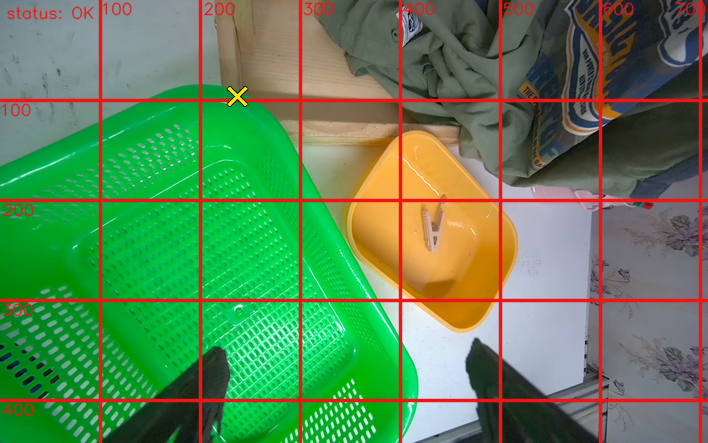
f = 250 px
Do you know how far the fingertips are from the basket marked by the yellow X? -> Right now, the basket marked by the yellow X is 19.5 cm from the gripper tips.
